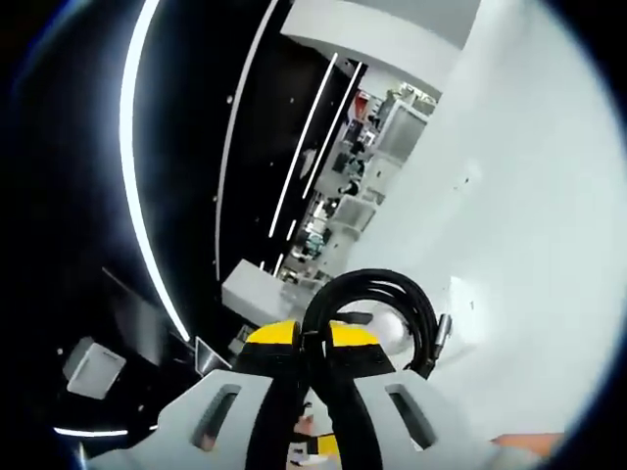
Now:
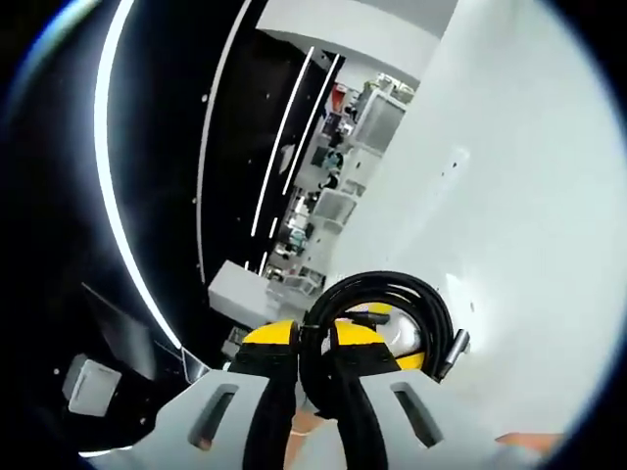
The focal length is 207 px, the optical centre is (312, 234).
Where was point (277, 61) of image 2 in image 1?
[301, 66]
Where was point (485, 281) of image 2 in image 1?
[471, 217]
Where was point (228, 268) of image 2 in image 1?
[244, 267]
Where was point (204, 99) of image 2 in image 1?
[229, 100]
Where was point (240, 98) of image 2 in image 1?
[265, 101]
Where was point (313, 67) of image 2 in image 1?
[336, 73]
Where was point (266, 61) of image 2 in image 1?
[291, 67]
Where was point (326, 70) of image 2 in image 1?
[349, 77]
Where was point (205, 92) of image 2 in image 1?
[230, 93]
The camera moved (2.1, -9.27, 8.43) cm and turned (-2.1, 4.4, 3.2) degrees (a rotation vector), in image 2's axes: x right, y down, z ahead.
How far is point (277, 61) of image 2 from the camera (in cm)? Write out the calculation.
Match in image 1: (301, 66)
Lens distortion: too large to triangulate
Estimated depth ≈ 297.5 cm
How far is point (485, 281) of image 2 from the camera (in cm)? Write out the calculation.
Match in image 1: (471, 217)
Lens distortion: too large to triangulate
Estimated depth ≈ 15.6 cm
